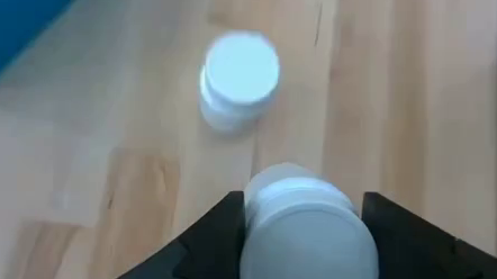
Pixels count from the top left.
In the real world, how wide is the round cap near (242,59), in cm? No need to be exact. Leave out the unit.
4
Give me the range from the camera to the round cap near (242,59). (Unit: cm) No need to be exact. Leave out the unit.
18
